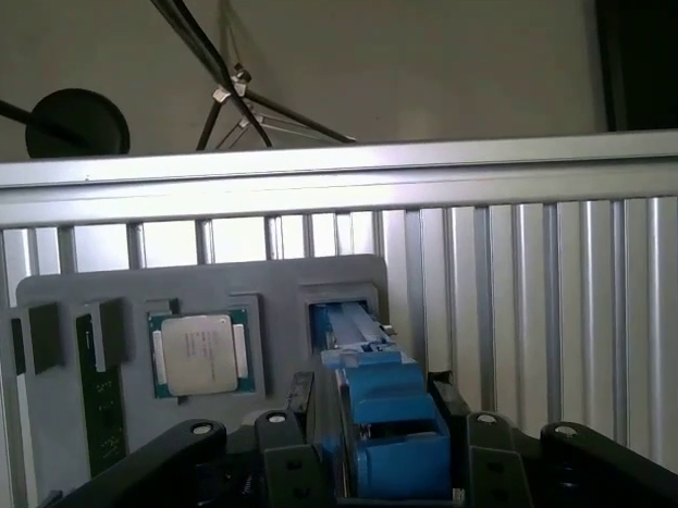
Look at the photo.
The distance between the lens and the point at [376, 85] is 1.13 meters.
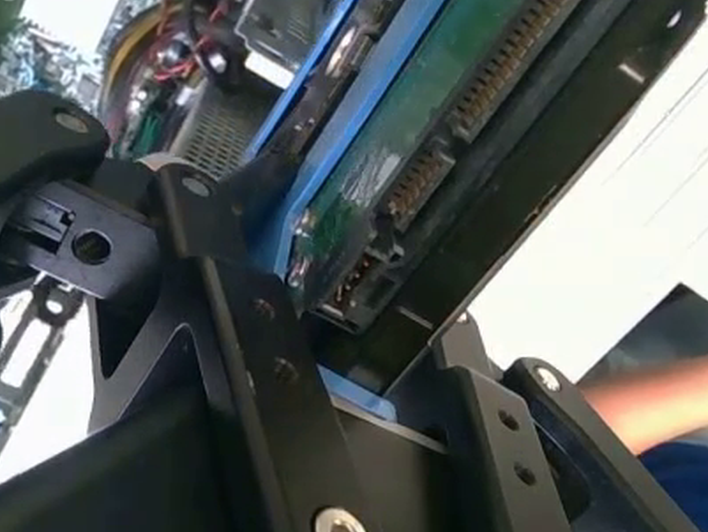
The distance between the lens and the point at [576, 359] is 0.59 meters.
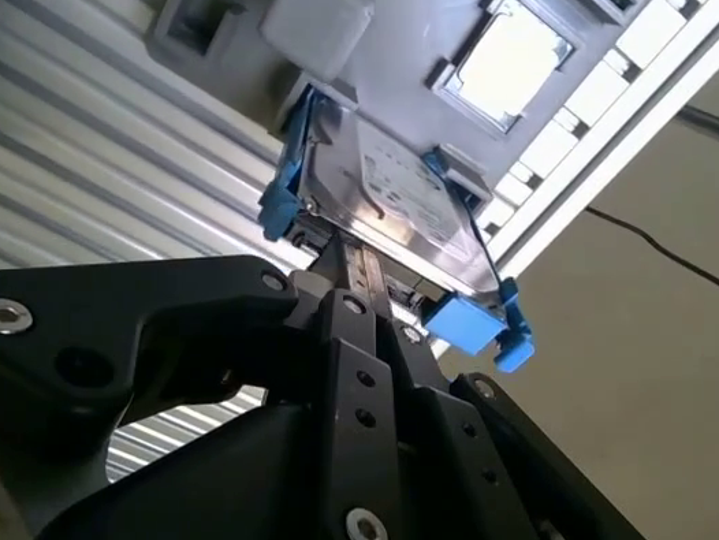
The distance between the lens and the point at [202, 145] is 0.34 meters.
